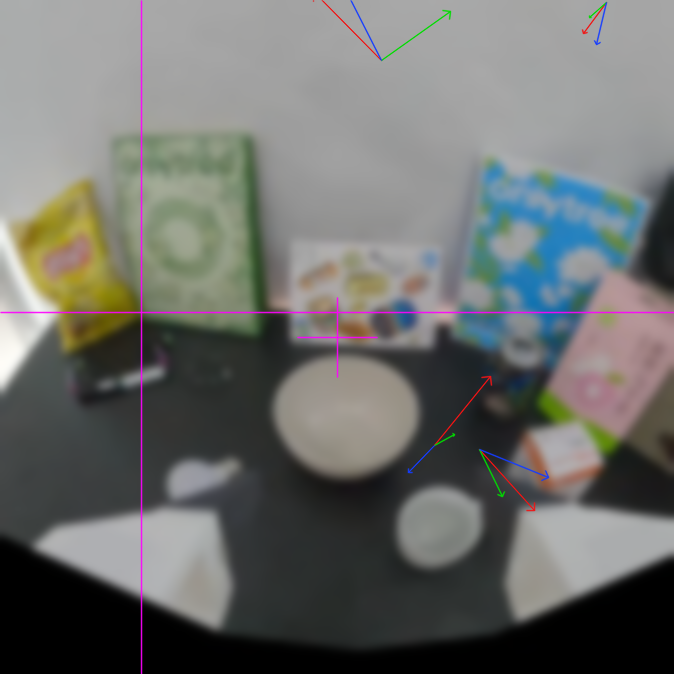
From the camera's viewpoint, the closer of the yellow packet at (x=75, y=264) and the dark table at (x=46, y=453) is the dark table.
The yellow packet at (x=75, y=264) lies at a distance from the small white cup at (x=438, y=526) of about 57 centimeters.
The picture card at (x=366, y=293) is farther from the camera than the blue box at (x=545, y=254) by 12 centimeters.
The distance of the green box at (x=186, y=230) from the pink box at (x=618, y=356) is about 57 centimeters.
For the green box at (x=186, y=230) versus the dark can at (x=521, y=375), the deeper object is the green box.
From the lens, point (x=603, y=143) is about 42 centimeters away.
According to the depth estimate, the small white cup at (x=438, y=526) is 38 centimeters from the camera.
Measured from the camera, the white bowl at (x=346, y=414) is 51 centimeters away.
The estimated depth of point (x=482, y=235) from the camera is 50 centimeters.
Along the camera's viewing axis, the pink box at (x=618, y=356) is 41 centimeters out.
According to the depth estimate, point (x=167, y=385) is 55 centimeters from the camera.
